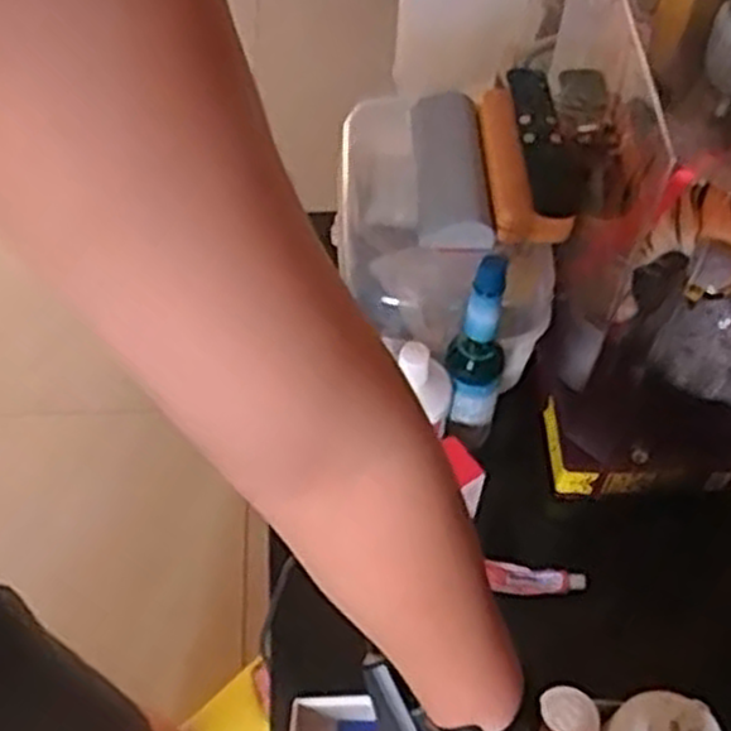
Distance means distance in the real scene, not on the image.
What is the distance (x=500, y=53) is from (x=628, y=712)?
2.262 ft

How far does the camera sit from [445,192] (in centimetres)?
76.1

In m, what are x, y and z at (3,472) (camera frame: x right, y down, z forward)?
(-0.506, 0.150, 1.361)

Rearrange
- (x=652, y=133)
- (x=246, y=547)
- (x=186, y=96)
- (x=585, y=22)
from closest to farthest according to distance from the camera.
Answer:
(x=186, y=96) → (x=652, y=133) → (x=585, y=22) → (x=246, y=547)

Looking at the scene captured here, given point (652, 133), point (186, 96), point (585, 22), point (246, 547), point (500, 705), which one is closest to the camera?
point (186, 96)

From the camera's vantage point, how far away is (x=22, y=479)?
1.36 meters

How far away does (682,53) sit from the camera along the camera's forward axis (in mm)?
928

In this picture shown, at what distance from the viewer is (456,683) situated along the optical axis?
430 millimetres

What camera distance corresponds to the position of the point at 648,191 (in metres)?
0.74

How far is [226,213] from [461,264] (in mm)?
503

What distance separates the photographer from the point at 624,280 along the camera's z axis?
0.82 metres

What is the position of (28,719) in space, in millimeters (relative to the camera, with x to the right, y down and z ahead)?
(-193, 203, 558)

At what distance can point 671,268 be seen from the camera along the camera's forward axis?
0.83 m

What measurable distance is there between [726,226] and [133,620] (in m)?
0.96

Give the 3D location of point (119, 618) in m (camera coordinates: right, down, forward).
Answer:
(-0.335, 0.344, 1.319)

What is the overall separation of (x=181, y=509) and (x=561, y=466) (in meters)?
0.72

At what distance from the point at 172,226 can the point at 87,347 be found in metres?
1.18

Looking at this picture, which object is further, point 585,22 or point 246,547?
point 246,547

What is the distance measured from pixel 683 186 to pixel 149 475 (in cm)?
88.7

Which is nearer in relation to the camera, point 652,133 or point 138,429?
point 652,133

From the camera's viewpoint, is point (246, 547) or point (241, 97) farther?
point (246, 547)

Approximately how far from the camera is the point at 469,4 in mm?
1021

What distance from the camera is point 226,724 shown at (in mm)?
1080
